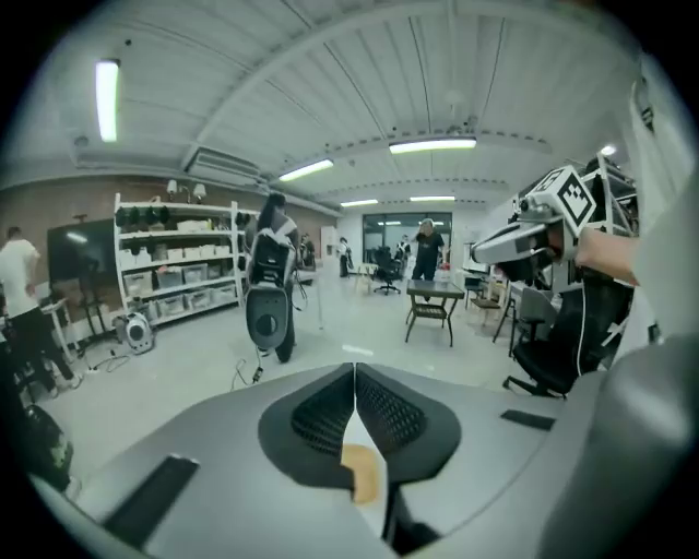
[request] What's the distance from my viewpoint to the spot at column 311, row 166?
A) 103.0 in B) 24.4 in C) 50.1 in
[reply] A
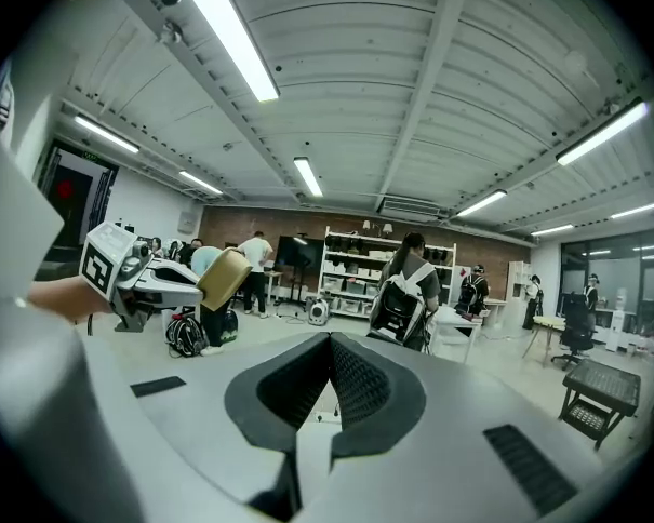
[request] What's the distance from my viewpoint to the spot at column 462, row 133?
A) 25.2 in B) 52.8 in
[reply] B
